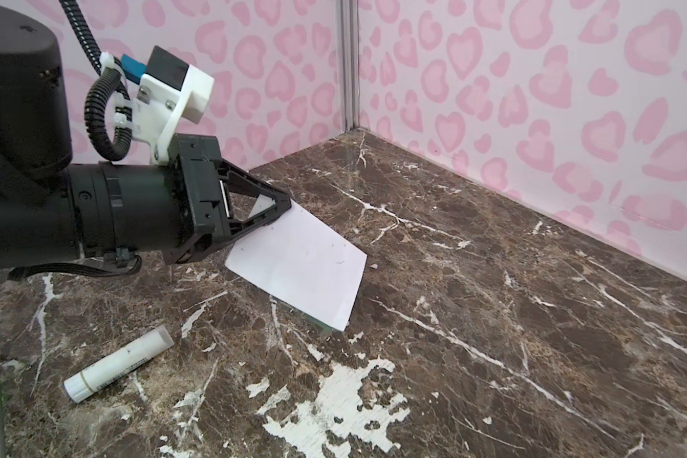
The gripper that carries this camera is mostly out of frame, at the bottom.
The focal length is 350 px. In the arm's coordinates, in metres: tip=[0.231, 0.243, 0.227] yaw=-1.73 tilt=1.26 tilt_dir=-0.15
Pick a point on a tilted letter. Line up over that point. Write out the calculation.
Tilted letter: at (304, 268)
Where the gripper would land: below the image
Error right in the image ≈ -0.053 m
Error up in the image ≈ 0.186 m
Image right, in the arm's axes = (cos(yaw), sin(yaw)) = (cos(-1.73), sin(-1.73)) = (-0.159, -0.987)
Image up, in the arm's axes = (-sin(yaw), cos(yaw)) = (0.987, -0.159)
Move = error right * image right + error up * image up = -0.053 * (-0.159, -0.987) + 0.186 * (0.987, -0.159) = (0.192, 0.023) m
Target = tip + move = (0.231, 0.243) + (0.192, 0.023) = (0.423, 0.266) m
Distance to move = sqrt(0.192^2 + 0.023^2) = 0.193 m
Already lined up (within 0.02 m)? 0.193 >= 0.02, so no
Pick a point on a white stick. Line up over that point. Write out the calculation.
White stick: at (119, 363)
Where the gripper would land: below the image
Error right in the image ≈ -0.256 m
Error up in the image ≈ 0.153 m
Image right, in the arm's axes = (cos(yaw), sin(yaw)) = (cos(-1.73), sin(-1.73)) = (-0.159, -0.987)
Image up, in the arm's axes = (-sin(yaw), cos(yaw)) = (0.987, -0.159)
Move = error right * image right + error up * image up = -0.256 * (-0.159, -0.987) + 0.153 * (0.987, -0.159) = (0.192, 0.228) m
Target = tip + move = (0.231, 0.243) + (0.192, 0.228) = (0.423, 0.471) m
Distance to move = sqrt(0.192^2 + 0.228^2) = 0.298 m
Already lined up (within 0.02 m)? 0.298 >= 0.02, so no
